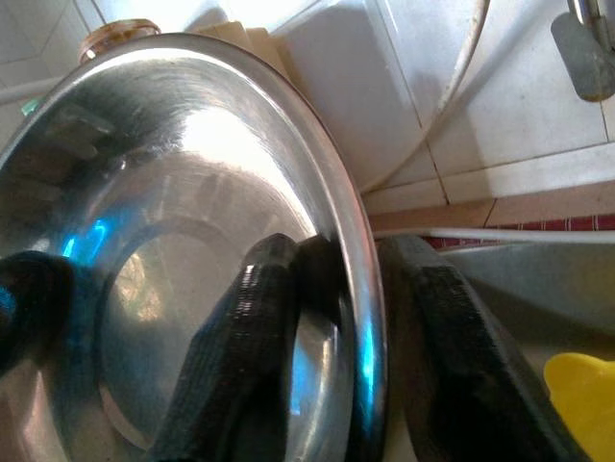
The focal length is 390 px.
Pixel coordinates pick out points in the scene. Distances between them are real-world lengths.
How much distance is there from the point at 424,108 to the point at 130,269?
14.08 inches

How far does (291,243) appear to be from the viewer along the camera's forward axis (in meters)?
0.092

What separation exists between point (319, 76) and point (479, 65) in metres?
0.185

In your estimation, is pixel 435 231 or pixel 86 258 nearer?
pixel 86 258

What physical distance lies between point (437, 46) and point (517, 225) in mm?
188

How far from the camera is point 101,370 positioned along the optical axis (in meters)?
0.145

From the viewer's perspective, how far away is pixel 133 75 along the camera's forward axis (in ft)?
0.414

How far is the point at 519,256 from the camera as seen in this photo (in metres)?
0.340

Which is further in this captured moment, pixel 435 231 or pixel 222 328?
pixel 435 231

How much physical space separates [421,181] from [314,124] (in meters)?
0.396

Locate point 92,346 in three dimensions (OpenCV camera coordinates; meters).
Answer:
(-0.082, 0.045, 0.147)

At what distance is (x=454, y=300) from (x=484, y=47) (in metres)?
0.363

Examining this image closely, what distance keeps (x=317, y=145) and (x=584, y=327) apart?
37.0cm

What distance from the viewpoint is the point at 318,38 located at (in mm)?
443

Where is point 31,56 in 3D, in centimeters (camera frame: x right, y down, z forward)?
(-57.5, -35.8, 79.8)

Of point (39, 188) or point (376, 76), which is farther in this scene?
point (376, 76)

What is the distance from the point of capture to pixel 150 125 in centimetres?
14.2

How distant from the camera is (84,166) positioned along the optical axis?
0.500 feet

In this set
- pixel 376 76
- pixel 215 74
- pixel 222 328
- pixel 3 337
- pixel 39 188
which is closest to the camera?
pixel 222 328

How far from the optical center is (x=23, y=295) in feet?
0.441

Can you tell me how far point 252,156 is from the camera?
0.122m

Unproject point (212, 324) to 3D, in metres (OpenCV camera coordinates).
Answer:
(-0.016, 0.016, 0.064)

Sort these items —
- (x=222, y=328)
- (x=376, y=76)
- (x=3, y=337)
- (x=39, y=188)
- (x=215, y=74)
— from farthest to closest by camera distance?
(x=376, y=76) → (x=39, y=188) → (x=3, y=337) → (x=215, y=74) → (x=222, y=328)
